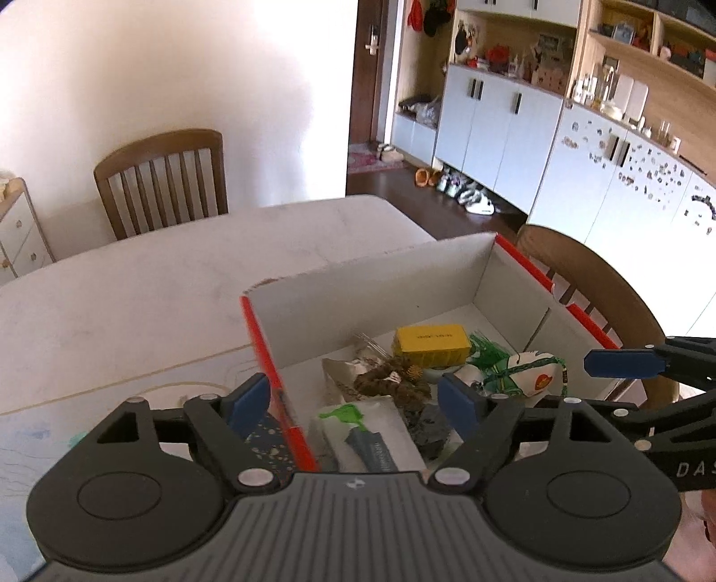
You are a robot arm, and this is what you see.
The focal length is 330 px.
**Question:** Quick one: depth of the yellow carton at (432, 343) (metres)? Digits only.
**Answer:** 0.306

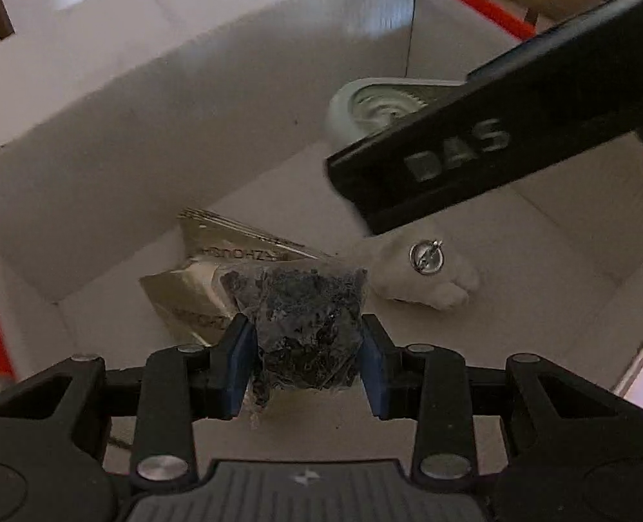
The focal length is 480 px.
**Question:** Quick one: depth of point (593, 215) (metres)? Digits only.
**Answer:** 0.242

